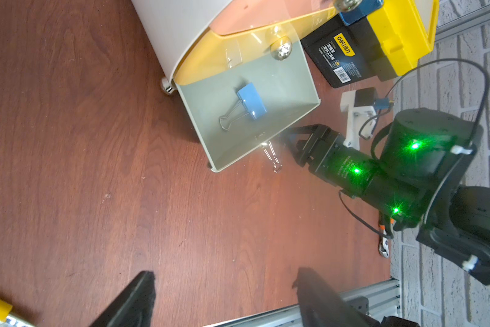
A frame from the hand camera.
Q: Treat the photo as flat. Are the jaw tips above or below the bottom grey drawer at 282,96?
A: below
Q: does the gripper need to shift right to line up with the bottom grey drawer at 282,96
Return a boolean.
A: true
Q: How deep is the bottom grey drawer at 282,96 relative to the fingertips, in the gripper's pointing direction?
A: 29.1 centimeters
